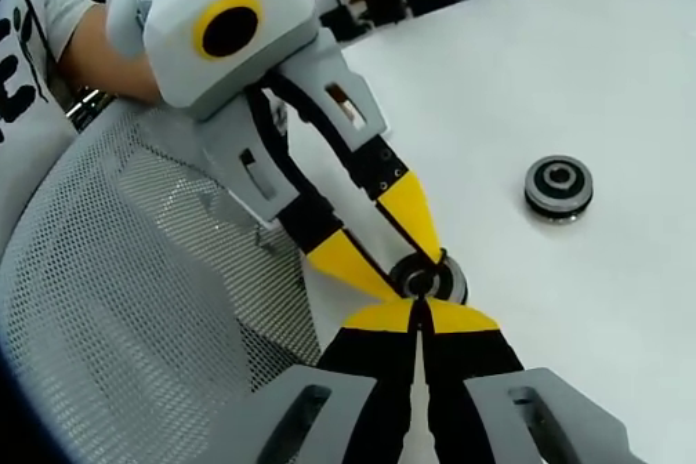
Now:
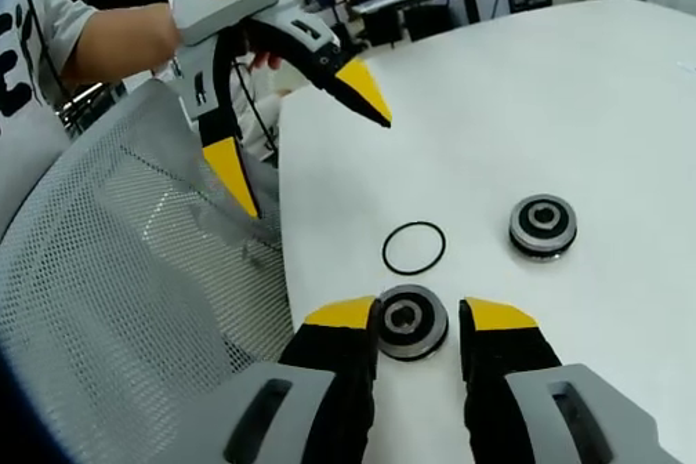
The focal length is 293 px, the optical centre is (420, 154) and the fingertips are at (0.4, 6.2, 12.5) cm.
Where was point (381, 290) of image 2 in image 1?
[397, 260]
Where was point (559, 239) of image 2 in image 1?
[576, 200]
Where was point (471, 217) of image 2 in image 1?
[485, 180]
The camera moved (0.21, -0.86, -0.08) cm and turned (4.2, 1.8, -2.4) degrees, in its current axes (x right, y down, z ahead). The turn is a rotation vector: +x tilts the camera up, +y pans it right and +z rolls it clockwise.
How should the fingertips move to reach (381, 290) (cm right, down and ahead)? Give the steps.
Same point in image 1: (397, 260)
Lens distortion: small
Without the rotation = (397, 260) rotated by (-4.2, -1.8, 2.4) degrees = (382, 284)
Shift in y = 284 - 290 = -6 px, too small to triangulate
Depth by eye ≈ 16.8 cm
Right of the camera ≈ -2.4 cm
Down from the camera ≈ 8.5 cm
Offset = (right, down, depth) - fingertips = (-2.4, 8.5, 16.8) - (0.4, 6.2, 12.5) = (-2.8, 2.3, 4.3) cm
If I closed now, would that point be between the fingertips? no
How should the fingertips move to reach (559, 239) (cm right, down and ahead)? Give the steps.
Same point in image 1: (576, 200)
Lens distortion: too large to triangulate
Depth by eye ≈ 14.6 cm
Right of the camera ≈ 7.8 cm
Down from the camera ≈ 4.8 cm
Offset = (right, down, depth) - fingertips = (7.8, 4.8, 14.6) - (0.4, 6.2, 12.5) = (7.4, -1.4, 2.1) cm
If I closed now, would that point be between the fingertips? no
